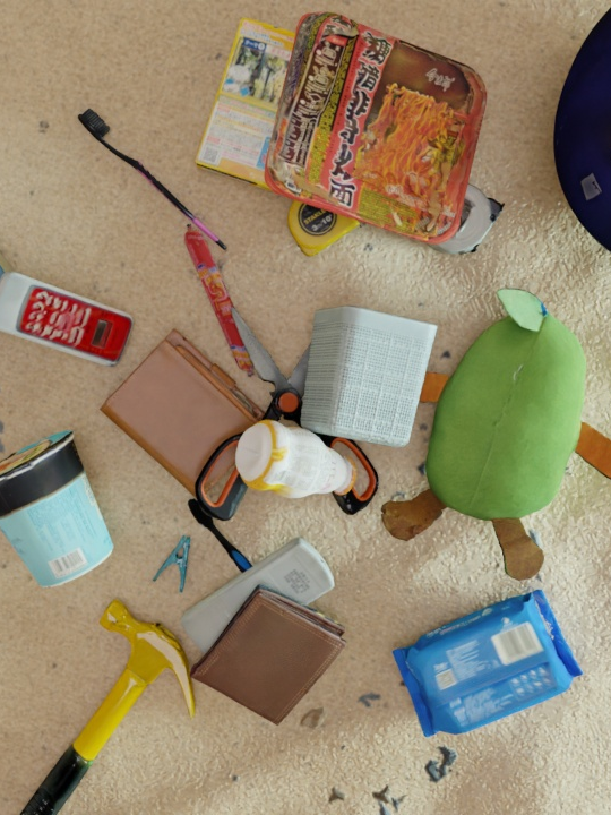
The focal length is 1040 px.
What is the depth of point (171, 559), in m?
1.000
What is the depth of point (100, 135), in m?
0.975
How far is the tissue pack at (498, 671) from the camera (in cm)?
96.7
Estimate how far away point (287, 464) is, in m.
0.894
